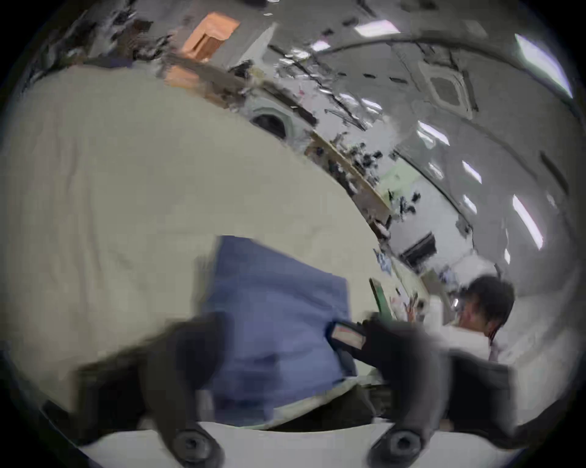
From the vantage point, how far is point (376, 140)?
5.537m

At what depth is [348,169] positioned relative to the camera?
1631mm

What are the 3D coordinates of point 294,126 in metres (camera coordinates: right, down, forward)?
(0.009, -0.886, 1.251)

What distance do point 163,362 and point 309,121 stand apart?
61.87 inches

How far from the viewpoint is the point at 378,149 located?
577.9 cm

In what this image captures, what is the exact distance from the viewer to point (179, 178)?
0.228 m

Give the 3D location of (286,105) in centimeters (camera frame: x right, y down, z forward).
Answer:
(-5.5, -99.2, 109.9)

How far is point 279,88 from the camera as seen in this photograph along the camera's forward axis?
1004 millimetres

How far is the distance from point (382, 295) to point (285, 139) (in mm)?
1362

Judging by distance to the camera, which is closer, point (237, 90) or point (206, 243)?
point (206, 243)

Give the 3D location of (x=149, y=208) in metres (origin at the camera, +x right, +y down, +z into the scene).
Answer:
(-0.178, -0.032, 0.165)

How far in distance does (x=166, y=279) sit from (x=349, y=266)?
0.426 m

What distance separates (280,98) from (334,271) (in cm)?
131.1

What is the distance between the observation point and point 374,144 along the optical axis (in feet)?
18.498

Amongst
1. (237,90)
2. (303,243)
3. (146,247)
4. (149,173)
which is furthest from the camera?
(237,90)

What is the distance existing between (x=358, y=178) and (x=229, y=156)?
163.2cm

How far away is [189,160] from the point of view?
27.2cm

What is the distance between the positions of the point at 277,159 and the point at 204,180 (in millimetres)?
415

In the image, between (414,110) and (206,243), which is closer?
(206,243)

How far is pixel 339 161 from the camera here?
5.084ft

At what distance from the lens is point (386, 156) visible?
19.545ft

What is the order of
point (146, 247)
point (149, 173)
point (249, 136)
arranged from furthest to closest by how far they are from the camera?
point (249, 136) → point (149, 173) → point (146, 247)
